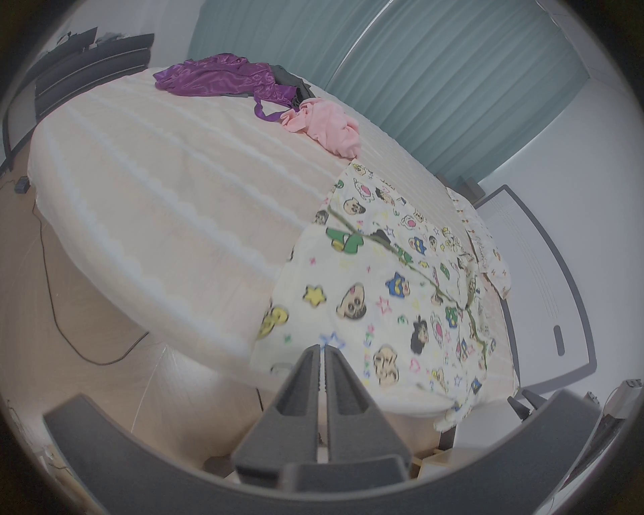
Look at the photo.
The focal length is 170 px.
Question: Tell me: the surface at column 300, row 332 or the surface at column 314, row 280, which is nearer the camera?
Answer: The surface at column 300, row 332.

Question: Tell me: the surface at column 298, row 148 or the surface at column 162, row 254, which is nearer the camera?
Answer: The surface at column 162, row 254.

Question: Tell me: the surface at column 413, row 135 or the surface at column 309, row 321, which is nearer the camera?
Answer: The surface at column 309, row 321.

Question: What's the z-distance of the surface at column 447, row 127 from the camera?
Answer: About 1047 millimetres.

